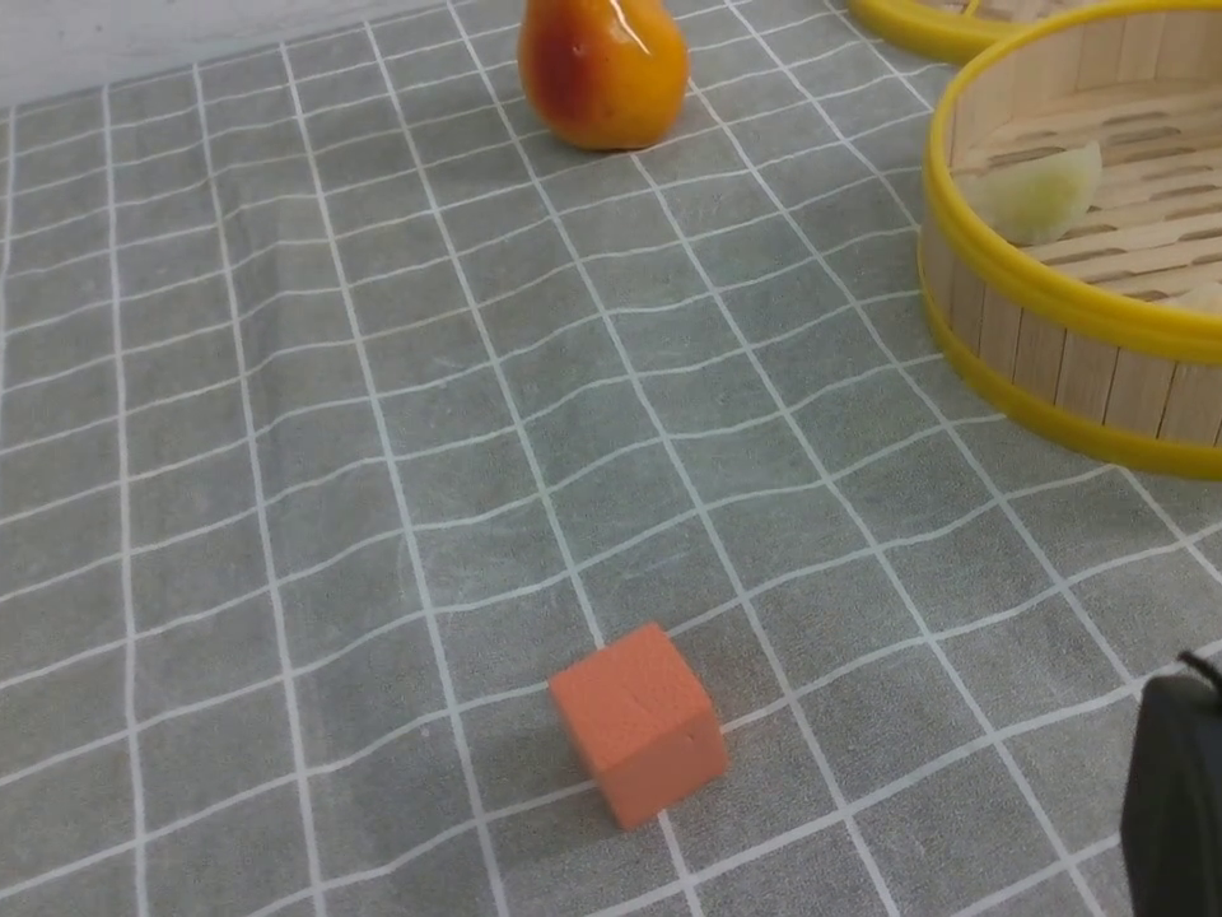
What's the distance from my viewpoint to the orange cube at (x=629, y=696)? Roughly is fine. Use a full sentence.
The orange cube at (x=629, y=696) is at a depth of 317 millimeters.
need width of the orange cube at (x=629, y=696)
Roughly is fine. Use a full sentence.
The estimated width of the orange cube at (x=629, y=696) is 37 millimeters.
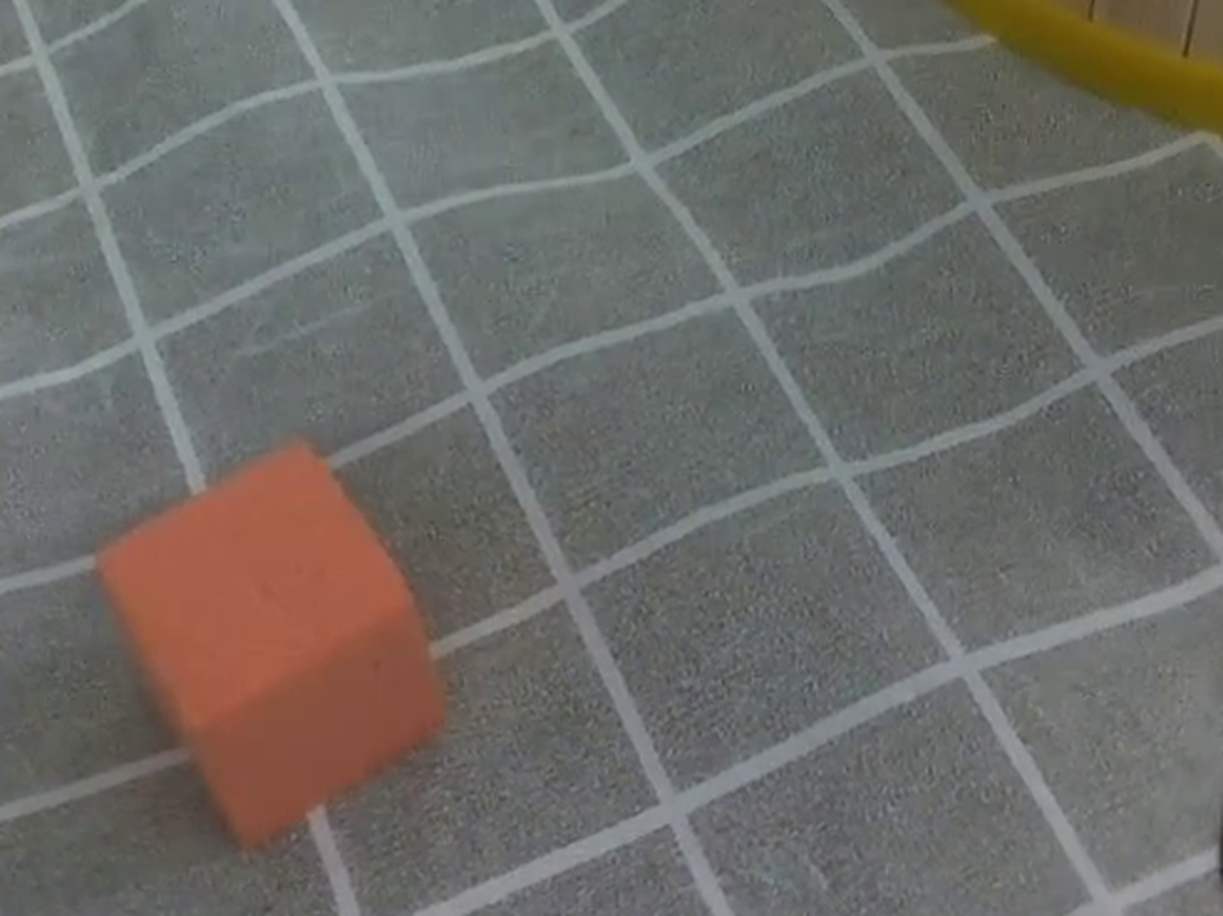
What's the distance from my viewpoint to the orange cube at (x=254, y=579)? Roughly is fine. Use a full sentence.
The orange cube at (x=254, y=579) is at a depth of 317 millimeters.
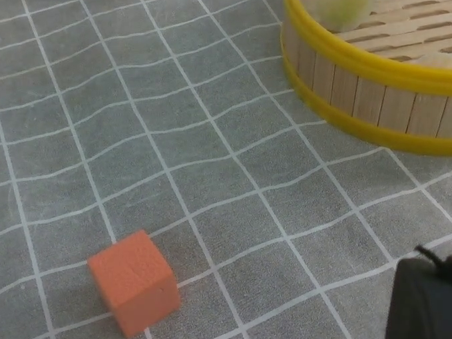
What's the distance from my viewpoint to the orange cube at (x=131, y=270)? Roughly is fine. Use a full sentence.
The orange cube at (x=131, y=270) is at a depth of 317 millimeters.
